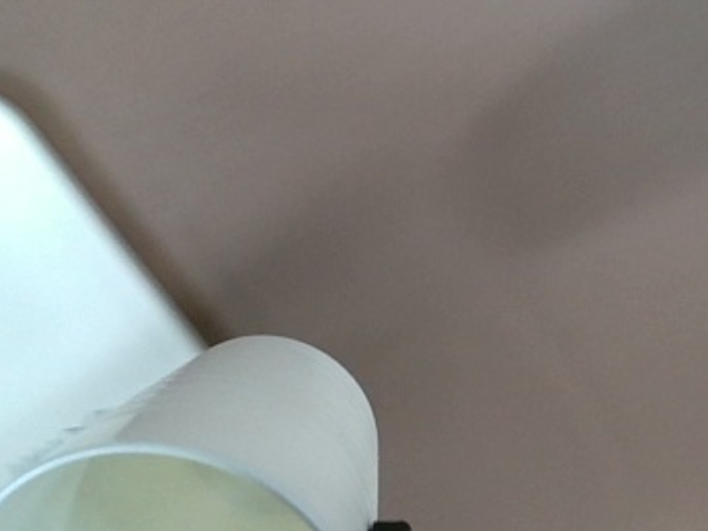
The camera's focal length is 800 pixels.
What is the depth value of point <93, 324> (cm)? Approx. 35.2 centimetres
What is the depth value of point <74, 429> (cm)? Approx. 37.2 centimetres
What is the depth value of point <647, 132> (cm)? Approx. 30.0 centimetres
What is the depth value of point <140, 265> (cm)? Approx. 34.2 centimetres
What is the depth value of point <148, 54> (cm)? Approx. 31.4 centimetres
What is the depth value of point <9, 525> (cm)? Approx. 14.4 centimetres
